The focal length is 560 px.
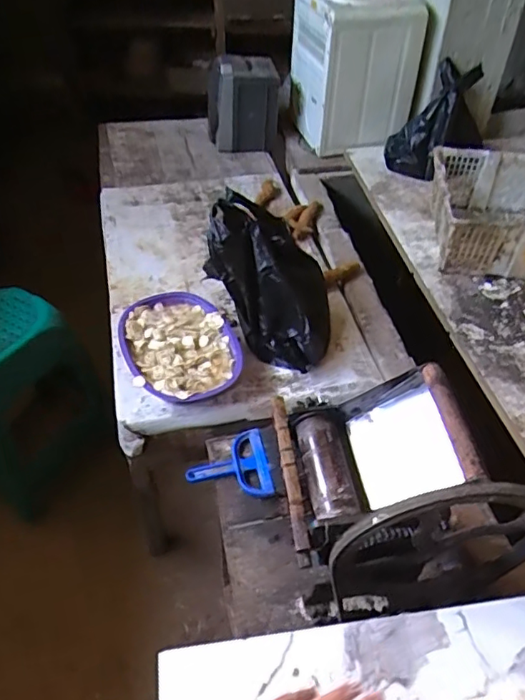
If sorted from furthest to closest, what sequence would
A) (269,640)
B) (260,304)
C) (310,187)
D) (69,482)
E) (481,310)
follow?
(310,187) → (69,482) → (481,310) → (260,304) → (269,640)

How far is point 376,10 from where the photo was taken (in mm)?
1548

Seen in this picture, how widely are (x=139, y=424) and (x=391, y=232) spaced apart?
834 mm

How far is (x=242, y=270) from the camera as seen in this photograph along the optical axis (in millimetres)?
1080

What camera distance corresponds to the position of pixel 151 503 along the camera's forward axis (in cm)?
150.9

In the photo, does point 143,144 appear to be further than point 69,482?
Yes

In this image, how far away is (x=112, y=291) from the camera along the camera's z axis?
4.371 ft

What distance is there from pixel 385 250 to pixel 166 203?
662 millimetres

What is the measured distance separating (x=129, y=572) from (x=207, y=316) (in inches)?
28.98

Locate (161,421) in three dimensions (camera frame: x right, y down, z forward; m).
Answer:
(-0.195, 0.139, 1.072)

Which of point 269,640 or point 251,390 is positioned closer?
point 269,640

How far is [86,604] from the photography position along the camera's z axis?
141.2cm

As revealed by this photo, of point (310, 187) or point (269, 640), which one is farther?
point (310, 187)

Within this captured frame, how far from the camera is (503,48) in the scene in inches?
65.97

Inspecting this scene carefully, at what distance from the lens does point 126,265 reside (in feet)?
4.589

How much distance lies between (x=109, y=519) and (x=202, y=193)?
0.988 meters

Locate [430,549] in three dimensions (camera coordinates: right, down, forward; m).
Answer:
(0.189, 0.225, 0.627)

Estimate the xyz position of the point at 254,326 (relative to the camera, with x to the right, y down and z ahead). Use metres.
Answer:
(-0.015, -0.047, 1.133)

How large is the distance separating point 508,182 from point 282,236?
0.771 m

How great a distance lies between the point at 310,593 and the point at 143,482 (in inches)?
20.22

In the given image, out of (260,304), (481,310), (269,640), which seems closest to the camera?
(269,640)

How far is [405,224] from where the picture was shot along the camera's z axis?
149.8cm

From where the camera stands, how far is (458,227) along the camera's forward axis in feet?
4.136
